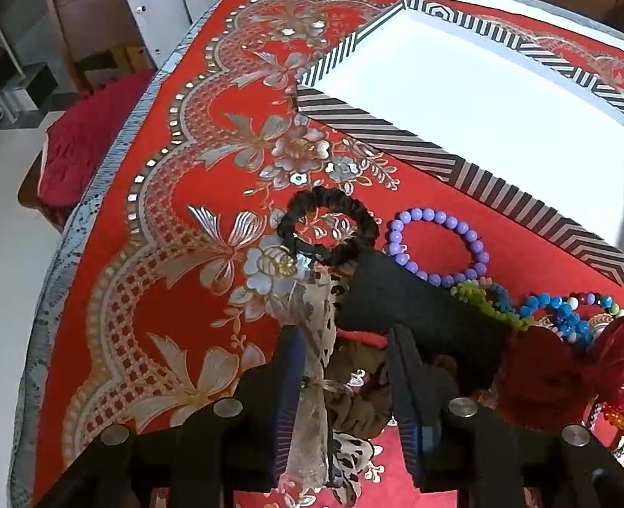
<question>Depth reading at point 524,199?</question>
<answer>Around 0.239 m.</answer>
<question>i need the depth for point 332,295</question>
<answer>Around 0.227 m.</answer>
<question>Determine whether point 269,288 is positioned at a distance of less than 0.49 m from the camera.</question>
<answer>Yes.</answer>
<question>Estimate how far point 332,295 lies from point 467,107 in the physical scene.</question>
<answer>Around 0.232 m.</answer>
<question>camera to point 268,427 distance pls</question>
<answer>Around 0.078 m.</answer>
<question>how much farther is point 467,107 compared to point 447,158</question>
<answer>Around 0.063 m.</answer>
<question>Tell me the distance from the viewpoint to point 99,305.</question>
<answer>Around 0.253 m.</answer>
